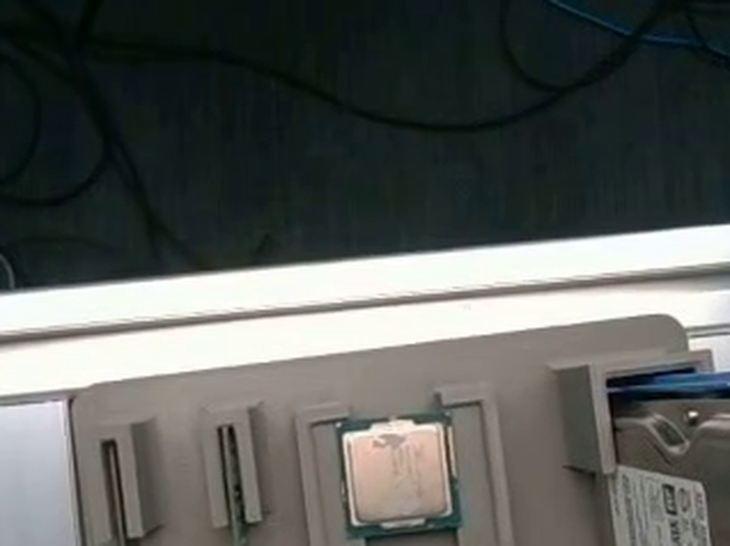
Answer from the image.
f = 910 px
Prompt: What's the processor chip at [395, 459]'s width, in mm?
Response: 34

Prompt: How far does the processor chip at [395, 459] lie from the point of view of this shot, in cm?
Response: 29.0

